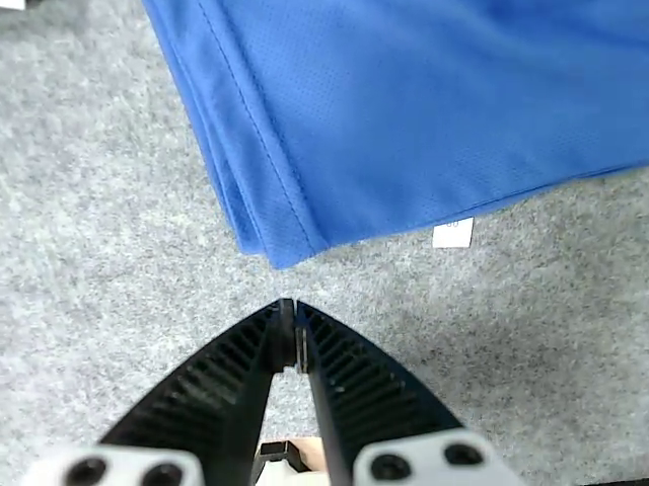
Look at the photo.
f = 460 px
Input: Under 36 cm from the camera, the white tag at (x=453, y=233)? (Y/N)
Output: Y
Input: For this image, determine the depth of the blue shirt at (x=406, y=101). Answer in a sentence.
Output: The blue shirt at (x=406, y=101) has a depth from the camera of 15.4 cm.
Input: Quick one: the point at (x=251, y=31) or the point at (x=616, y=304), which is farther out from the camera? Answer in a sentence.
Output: Of the point at (x=616, y=304) and the point at (x=251, y=31), the one sitting further away is the point at (x=616, y=304).
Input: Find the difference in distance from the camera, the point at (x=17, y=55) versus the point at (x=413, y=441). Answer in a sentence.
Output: From the camera, the point at (x=17, y=55) is more distant than the point at (x=413, y=441) by 7.6 cm.
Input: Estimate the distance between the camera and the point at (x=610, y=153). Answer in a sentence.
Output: Looking through the camera, the point at (x=610, y=153) is about 15.8 cm away.
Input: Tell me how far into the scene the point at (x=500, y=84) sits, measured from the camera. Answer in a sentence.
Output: Relative to the camera, the point at (x=500, y=84) sits at a depth of 15.1 cm.
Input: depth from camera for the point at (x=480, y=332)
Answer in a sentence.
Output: Relative to the camera, the point at (x=480, y=332) sits at a depth of 18.8 cm.
